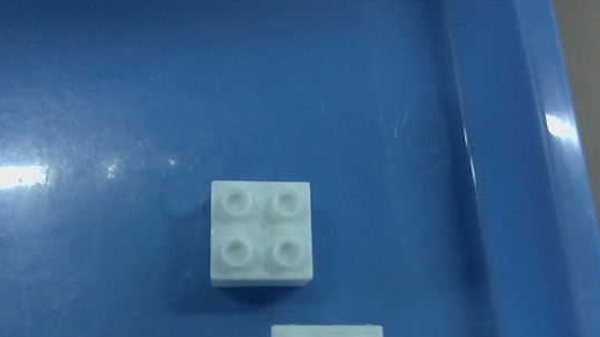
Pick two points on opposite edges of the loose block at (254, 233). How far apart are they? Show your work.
Physical size ~ 3.1 cm
Edges: (211, 233), (311, 233)
Size in the image = 311 - 211 = 100 px
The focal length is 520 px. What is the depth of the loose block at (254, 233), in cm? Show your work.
Depth = focal length * physical size / size in the image = 520 * 3.1 / 100 = 16.1 cm
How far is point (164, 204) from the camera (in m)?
0.182
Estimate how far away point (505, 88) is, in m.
0.182
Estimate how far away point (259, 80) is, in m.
0.196
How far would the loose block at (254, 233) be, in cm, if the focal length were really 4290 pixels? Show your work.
Depth = focal length * physical size / size in the image = 4290 * 3.1 / 100 = 133.0 cm
